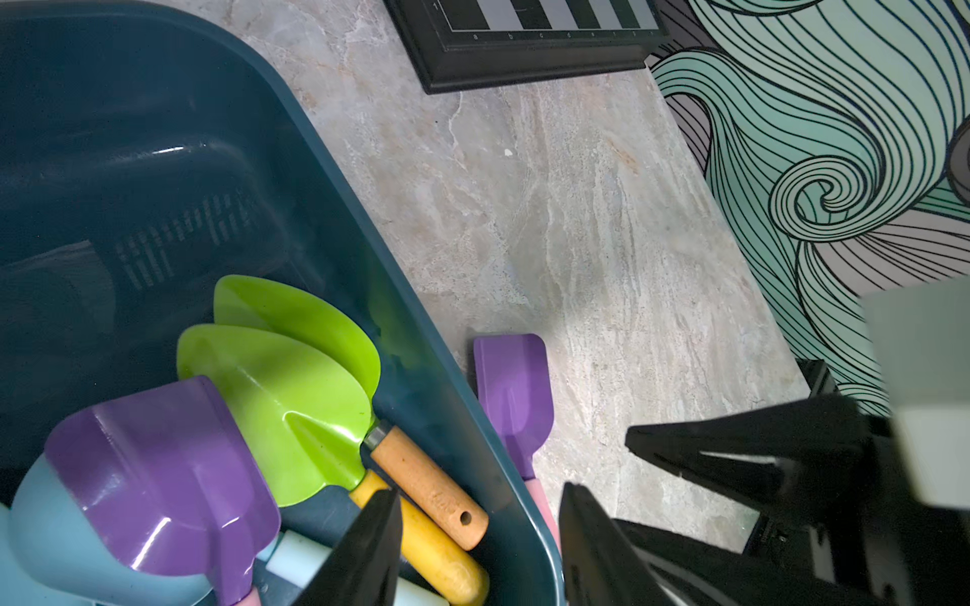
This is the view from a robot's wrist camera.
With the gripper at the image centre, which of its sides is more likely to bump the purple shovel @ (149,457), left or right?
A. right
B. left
B.

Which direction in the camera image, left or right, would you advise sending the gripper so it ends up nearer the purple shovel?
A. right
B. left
B.

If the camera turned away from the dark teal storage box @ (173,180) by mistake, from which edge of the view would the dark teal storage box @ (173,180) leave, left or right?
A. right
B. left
B.

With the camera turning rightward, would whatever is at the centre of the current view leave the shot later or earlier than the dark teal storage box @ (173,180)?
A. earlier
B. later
B.

